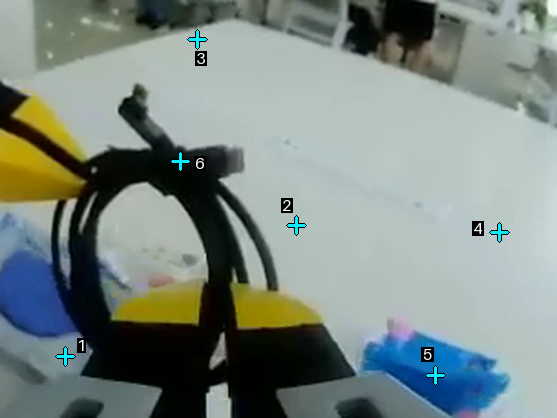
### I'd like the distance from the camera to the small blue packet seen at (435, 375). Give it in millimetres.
approx. 276 mm

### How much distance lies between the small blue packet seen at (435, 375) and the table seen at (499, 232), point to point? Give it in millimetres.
approx. 294 mm

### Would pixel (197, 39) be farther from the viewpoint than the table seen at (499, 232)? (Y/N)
Y

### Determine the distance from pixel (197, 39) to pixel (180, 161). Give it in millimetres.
approx. 931 mm

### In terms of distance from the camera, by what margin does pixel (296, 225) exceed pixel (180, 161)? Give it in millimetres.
approx. 311 mm

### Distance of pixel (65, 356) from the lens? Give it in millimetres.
approx. 255 mm

